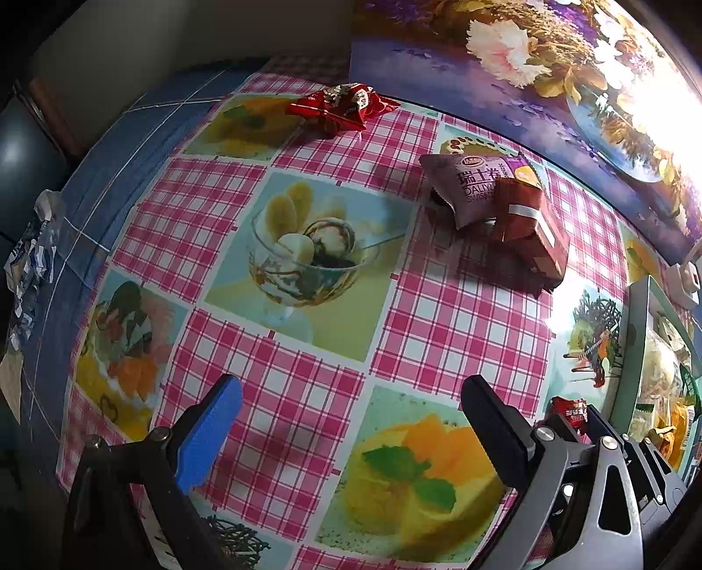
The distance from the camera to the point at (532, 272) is 6.7 inches.
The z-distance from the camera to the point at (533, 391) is 5.7 inches.
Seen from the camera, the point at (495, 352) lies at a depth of 6.1 inches.
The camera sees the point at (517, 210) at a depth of 5.2 inches.
